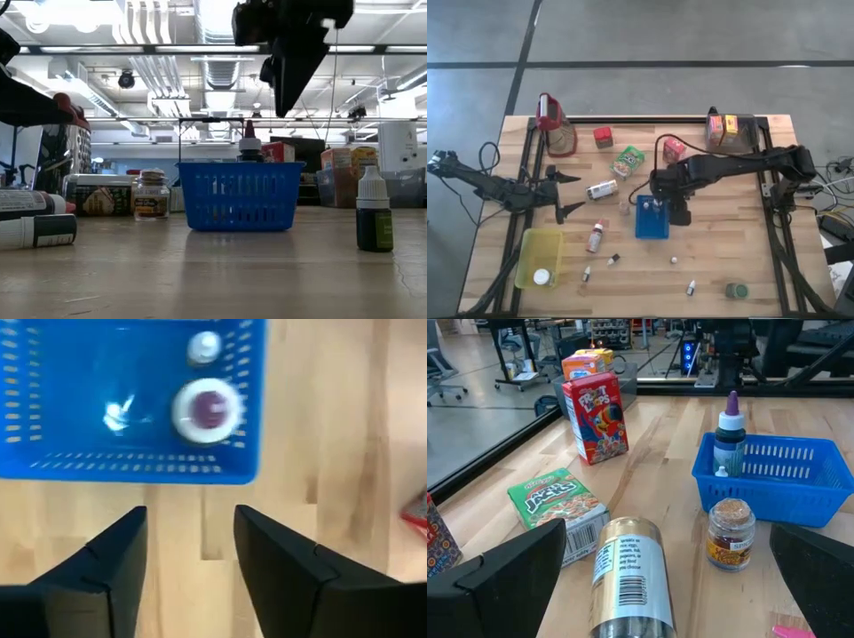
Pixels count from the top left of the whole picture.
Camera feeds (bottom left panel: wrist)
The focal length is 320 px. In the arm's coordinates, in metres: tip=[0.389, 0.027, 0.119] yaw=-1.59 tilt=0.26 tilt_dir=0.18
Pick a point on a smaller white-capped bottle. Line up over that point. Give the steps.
Smaller white-capped bottle: pixel (204, 347)
Spot straight below the gripper: (192, 490)
Error right in the image ≈ 0.006 m
Error up in the image ≈ 0.080 m
Image right, in the arm's axes = (cos(yaw), sin(yaw)) = (cos(-1.59), sin(-1.59)) = (-0.019, -1.000)
Image up, in the arm's axes = (-sin(yaw), cos(yaw)) = (1.000, -0.019)
Move = error right * image right + error up * image up = 0.006 * (-0.019, -1.000) + 0.080 * (1.000, -0.019) = (0.080, -0.008) m
Goal = tip + move = (0.389, 0.027) + (0.080, -0.008) = (0.469, 0.019) m
Length of the move = sqrt(0.080^2 + (-0.008)^2) = 0.080 m
Lined up already (within 0.02 m)? 0.080 >= 0.02, so no
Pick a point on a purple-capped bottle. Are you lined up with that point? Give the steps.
Purple-capped bottle: pixel (205, 409)
Spot straight below the gripper: (192, 490)
Error right in the image ≈ 0.003 m
Error up in the image ≈ 0.041 m
Image right, in the arm's axes = (cos(yaw), sin(yaw)) = (cos(-1.59), sin(-1.59)) = (-0.019, -1.000)
Image up, in the arm's axes = (-sin(yaw), cos(yaw)) = (1.000, -0.019)
Move = error right * image right + error up * image up = 0.003 * (-0.019, -1.000) + 0.041 * (1.000, -0.019) = (0.041, -0.004) m
Goal = tip + move = (0.389, 0.027) + (0.041, -0.004) = (0.430, 0.023) m
Length of the move = sqrt(0.041^2 + (-0.004)^2) = 0.041 m
Lined up (within 0.02 m)? 0.041 >= 0.02, so no
